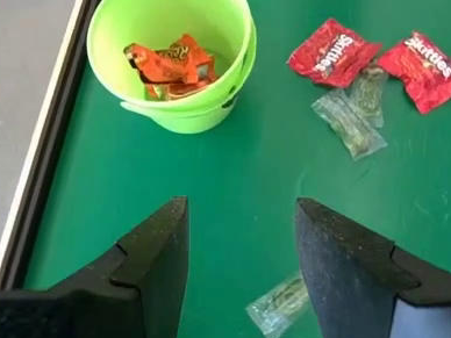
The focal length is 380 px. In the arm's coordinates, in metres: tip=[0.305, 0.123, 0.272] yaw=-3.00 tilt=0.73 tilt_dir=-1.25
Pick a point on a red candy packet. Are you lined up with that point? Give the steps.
Red candy packet: pixel (434, 78)
Going straight down, the gripper lands at: (267, 269)
Gap right in the picture ≈ 0.183 m
Gap up in the picture ≈ 0.187 m
Picture right, in the arm's axes = (cos(yaw), sin(yaw)) = (cos(-3.00), sin(-3.00)) = (-0.990, -0.141)
Picture up, in the arm's axes = (-sin(yaw), cos(yaw)) = (0.141, -0.990)
Move = gap right × picture right + gap up × picture up = 0.183 × (-0.990, -0.141) + 0.187 × (0.141, -0.990) = (-0.155, -0.211) m
Target = tip + move = (0.305, 0.123) + (-0.155, -0.211) = (0.150, -0.088) m
Distance to move = √((-0.155)² + (-0.211)²) = 0.262 m
Lined up (within 0.02 m)? 0.262 ≥ 0.02, so no
